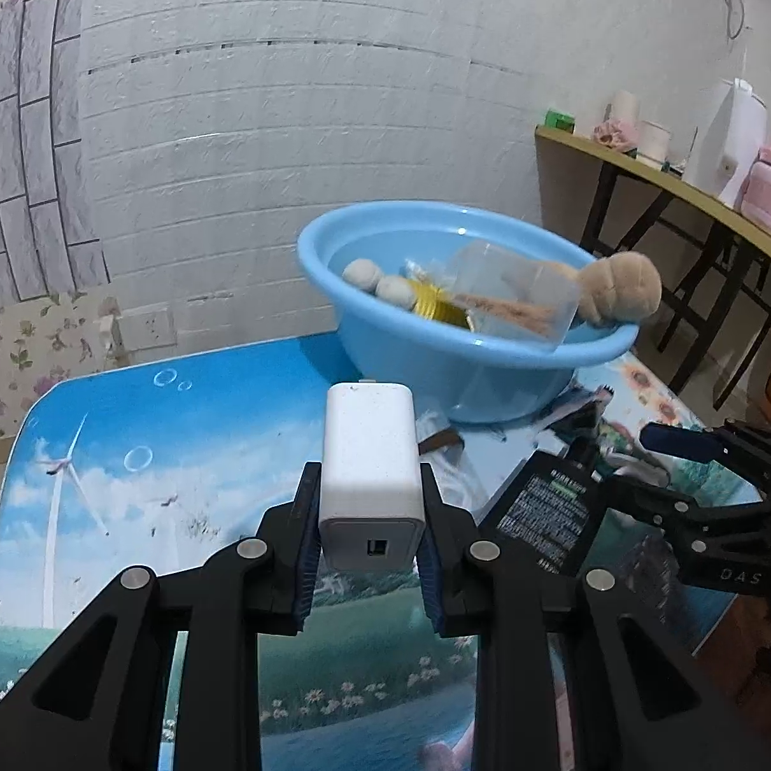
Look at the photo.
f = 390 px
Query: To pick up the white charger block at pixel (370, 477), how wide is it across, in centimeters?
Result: 2.4 cm
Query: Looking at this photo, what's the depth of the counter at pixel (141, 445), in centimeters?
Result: 22.9 cm
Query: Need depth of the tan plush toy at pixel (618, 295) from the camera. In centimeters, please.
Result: 19.4 cm
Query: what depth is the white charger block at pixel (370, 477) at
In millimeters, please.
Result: 92 mm
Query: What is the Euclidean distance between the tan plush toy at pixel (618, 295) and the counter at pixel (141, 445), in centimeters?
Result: 31.7 cm
